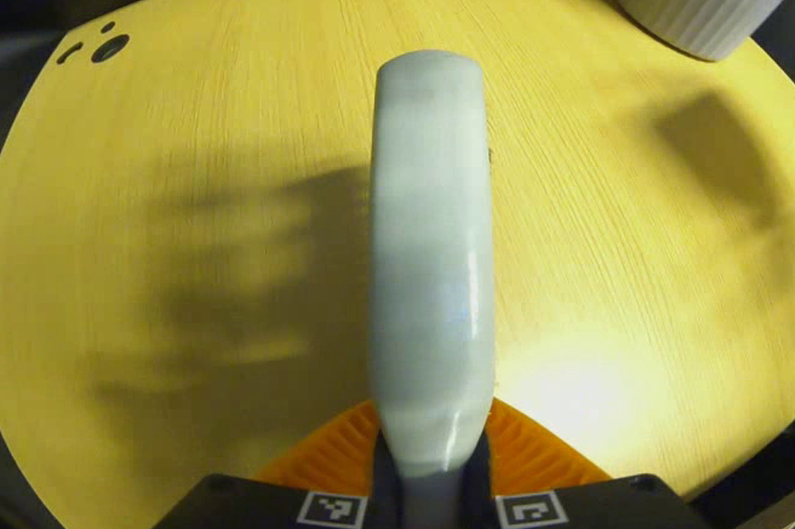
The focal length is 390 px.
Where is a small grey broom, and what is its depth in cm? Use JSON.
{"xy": [430, 240], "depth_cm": 9.5}
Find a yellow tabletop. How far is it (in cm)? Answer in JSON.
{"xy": [194, 179], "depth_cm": 20.4}
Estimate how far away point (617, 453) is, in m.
0.16
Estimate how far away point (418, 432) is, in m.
0.09
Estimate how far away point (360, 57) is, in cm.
24.4
